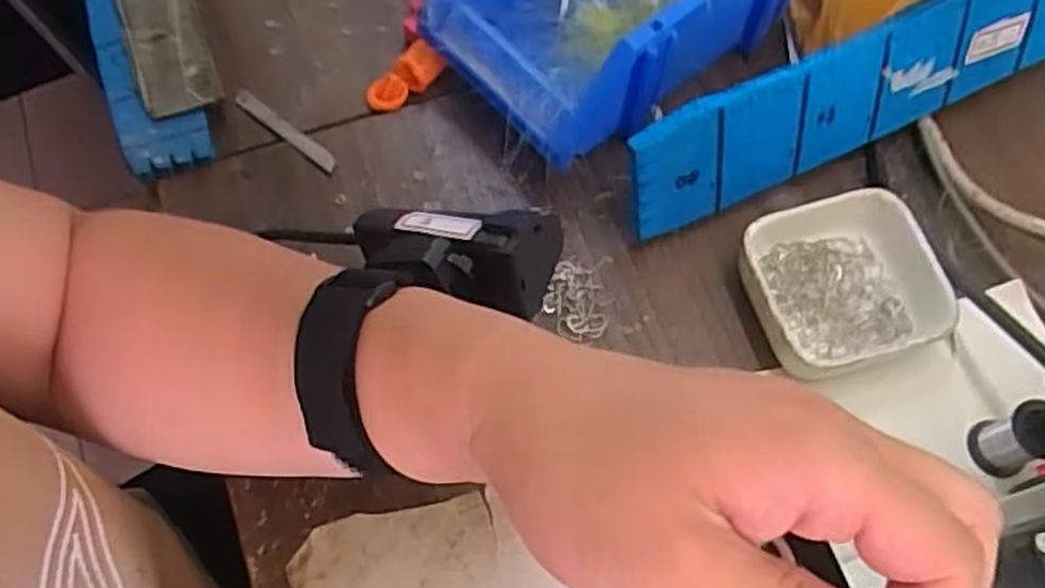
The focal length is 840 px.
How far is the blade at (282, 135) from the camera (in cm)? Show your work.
Edges: (235, 93), (335, 169)
True size ~ 7.2 cm
Apparent size = sqrt((335 - 235)**2 + (169 - 93)**2) = 126 px
Distance = focal length * true size / apparent size = 840 * 7.2 / 126 = 48.0 cm
